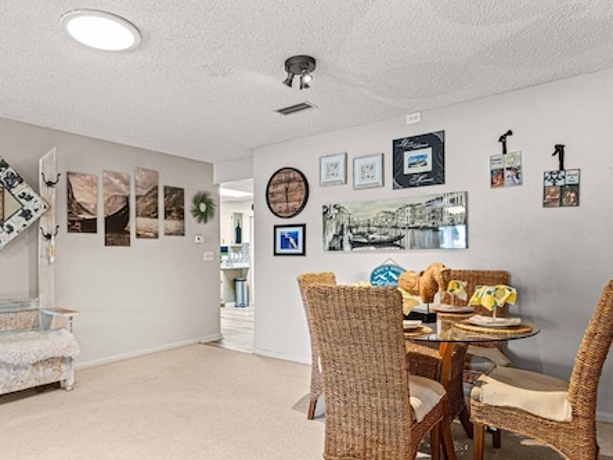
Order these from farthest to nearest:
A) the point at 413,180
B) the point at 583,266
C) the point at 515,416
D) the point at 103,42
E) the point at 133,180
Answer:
the point at 133,180, the point at 413,180, the point at 583,266, the point at 103,42, the point at 515,416

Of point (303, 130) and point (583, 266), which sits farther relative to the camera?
point (303, 130)

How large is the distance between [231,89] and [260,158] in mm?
1755

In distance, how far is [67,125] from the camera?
4087mm

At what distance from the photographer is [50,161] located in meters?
4.05

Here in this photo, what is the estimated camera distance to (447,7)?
237 cm

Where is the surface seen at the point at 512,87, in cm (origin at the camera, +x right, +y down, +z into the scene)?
(157, -108, 352)

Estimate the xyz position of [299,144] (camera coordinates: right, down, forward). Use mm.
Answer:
(-89, -923, 4796)

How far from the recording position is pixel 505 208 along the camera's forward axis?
358cm

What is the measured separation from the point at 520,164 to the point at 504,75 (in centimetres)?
69

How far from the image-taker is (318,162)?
465 centimetres

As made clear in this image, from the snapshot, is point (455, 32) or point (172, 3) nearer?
point (172, 3)

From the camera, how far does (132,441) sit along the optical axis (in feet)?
8.42

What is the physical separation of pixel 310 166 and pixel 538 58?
228 centimetres

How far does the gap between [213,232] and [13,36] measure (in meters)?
3.66

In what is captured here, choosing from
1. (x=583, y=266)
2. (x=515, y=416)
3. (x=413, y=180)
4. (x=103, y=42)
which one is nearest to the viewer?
(x=515, y=416)

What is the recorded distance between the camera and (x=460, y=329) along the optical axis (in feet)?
7.78

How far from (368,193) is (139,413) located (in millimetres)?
2815

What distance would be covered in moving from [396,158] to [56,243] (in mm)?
3412

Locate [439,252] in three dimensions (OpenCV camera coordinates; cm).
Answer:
(115, 21, 388)

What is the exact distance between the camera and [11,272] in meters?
3.81

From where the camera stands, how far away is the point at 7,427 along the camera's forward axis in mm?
2748

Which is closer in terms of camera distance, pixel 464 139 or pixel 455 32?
pixel 455 32
